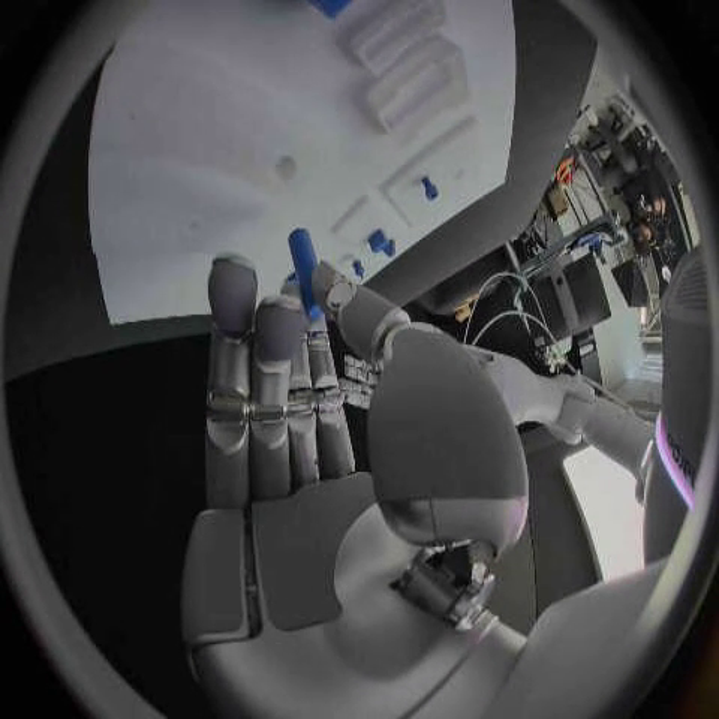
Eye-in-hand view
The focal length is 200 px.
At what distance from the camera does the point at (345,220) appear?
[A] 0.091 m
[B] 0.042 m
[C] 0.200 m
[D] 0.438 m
C

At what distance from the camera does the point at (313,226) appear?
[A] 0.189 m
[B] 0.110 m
A

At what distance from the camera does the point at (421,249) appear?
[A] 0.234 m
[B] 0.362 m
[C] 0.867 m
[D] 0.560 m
B

